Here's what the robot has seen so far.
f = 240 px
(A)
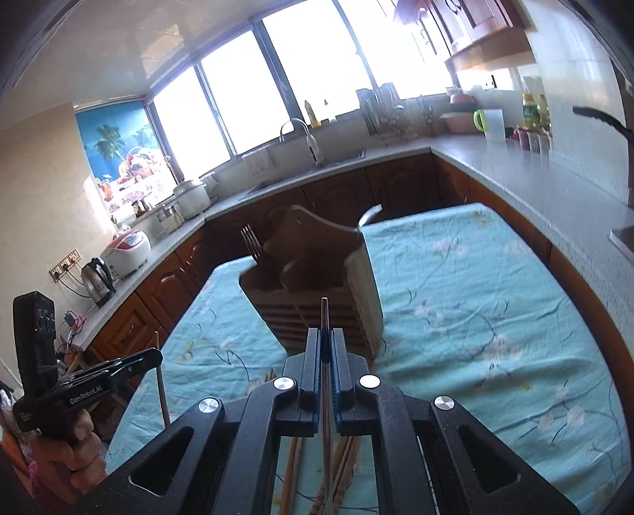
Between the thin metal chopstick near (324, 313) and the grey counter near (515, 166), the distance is 0.75 m.
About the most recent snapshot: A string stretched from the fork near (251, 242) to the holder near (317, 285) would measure 0.12 m.
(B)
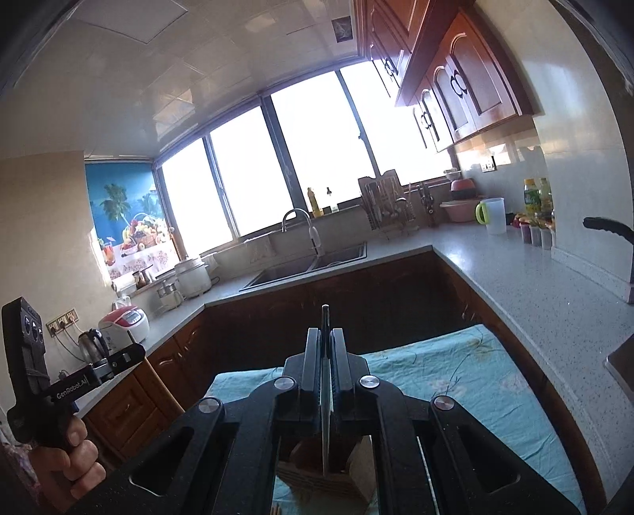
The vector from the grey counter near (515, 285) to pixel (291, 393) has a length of 0.69 m.
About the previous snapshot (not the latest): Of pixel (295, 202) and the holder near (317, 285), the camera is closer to the holder near (317, 285).
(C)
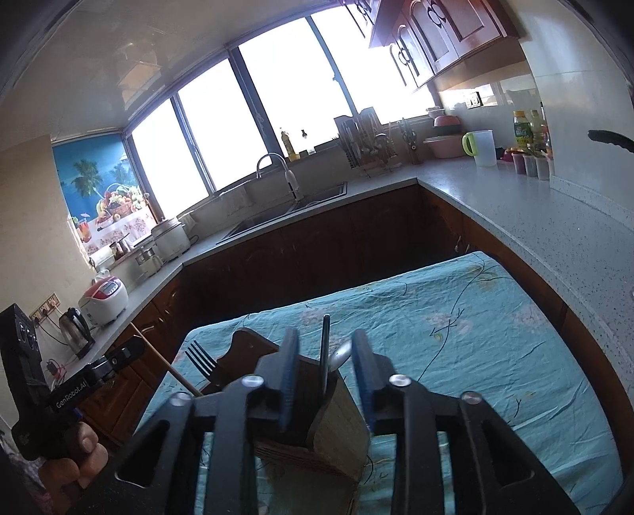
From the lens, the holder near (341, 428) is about 0.17 m away.
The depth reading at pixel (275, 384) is 0.08 m.
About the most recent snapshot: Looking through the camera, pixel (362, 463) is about 0.20 m away.
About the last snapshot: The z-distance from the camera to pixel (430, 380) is 0.27 m.
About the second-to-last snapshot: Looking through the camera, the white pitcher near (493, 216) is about 0.90 m away.
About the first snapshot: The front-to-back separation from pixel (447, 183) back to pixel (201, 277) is 0.45 m.
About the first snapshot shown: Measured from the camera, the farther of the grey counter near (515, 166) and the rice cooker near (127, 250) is the rice cooker.
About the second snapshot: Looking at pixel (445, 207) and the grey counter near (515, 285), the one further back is pixel (445, 207).
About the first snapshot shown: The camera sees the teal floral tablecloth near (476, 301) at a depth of 0.29 m.
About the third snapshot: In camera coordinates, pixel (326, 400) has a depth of 0.16 m.
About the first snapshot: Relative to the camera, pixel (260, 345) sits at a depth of 0.38 m.
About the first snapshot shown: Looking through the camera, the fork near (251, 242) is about 0.31 m away.
